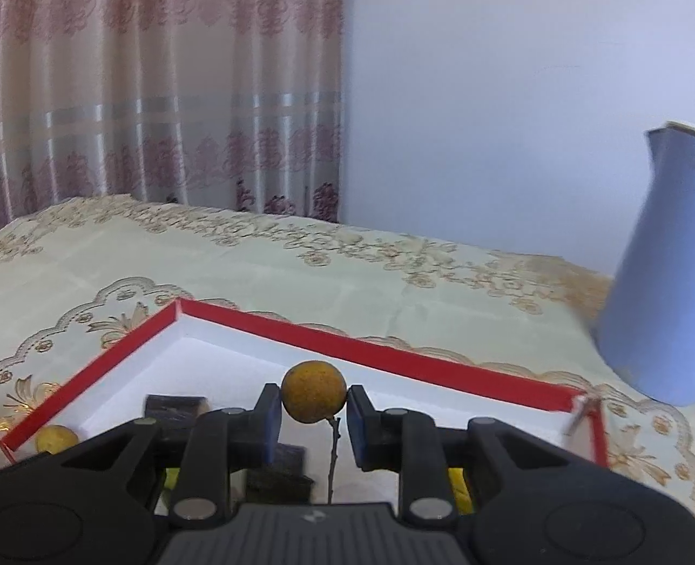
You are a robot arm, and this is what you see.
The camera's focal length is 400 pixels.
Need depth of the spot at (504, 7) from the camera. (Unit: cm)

81.4 centimeters

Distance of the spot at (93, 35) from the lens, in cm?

62.9 centimeters

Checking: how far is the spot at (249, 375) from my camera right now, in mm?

278 millimeters

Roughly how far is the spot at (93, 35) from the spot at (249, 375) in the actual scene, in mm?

854 millimeters

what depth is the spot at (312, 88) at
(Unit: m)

1.167 meters

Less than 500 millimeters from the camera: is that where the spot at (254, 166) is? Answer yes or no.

no

